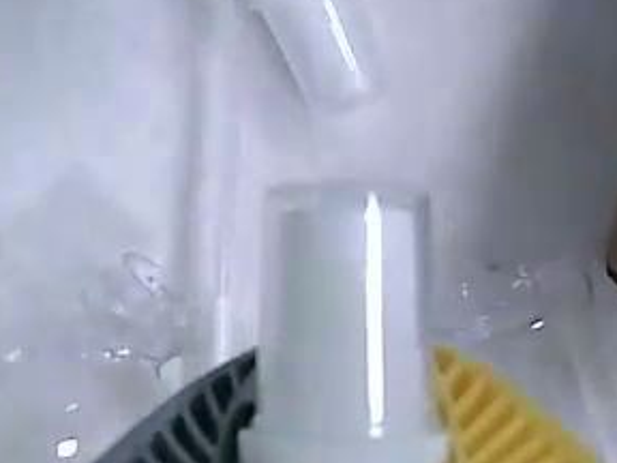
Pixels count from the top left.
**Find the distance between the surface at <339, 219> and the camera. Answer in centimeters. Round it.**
approximately 12 centimeters

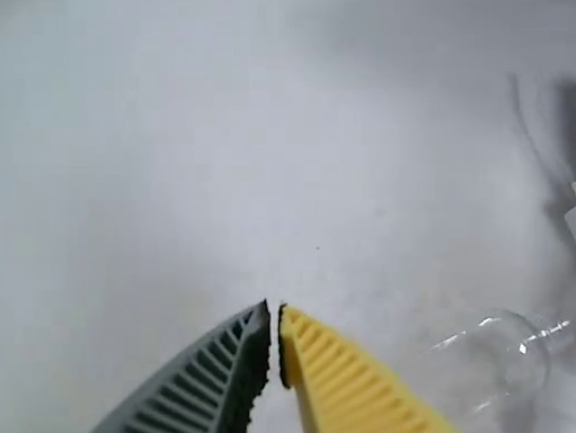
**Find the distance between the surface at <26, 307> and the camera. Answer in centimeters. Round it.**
approximately 27 centimeters

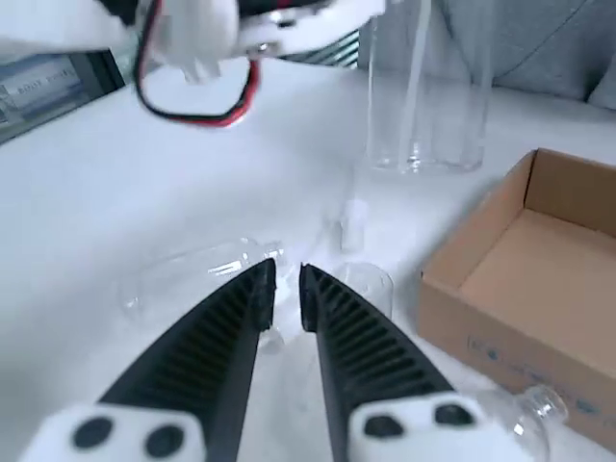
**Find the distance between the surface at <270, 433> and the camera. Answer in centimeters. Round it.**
approximately 24 centimeters

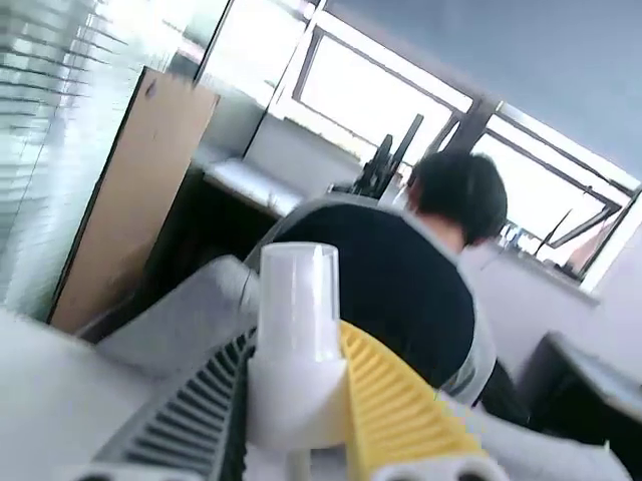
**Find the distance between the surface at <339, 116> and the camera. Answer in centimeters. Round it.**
approximately 204 centimeters

